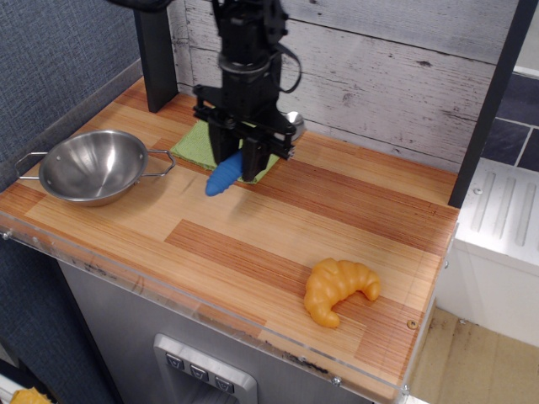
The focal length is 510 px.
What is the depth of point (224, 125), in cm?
43.9
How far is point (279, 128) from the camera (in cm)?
40.5
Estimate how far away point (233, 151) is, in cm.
47.2
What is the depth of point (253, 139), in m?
0.418
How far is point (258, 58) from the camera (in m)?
0.384
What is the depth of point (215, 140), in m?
0.446
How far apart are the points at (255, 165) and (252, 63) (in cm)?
9.1
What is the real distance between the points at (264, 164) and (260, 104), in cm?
6.3
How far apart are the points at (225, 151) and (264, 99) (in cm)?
6.6
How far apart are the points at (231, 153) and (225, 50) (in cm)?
11.1
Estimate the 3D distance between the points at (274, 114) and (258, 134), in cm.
2.1
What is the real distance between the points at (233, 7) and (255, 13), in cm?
1.8
